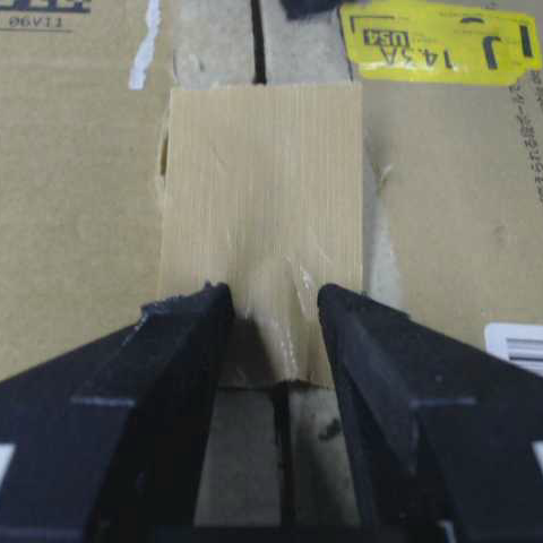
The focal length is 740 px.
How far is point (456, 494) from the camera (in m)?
0.079
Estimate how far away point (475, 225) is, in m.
0.192
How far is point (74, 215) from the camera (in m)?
0.185
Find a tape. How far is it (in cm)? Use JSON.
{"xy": [260, 182], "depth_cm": 17.7}
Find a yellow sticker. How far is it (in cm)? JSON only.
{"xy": [440, 43], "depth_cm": 22.2}
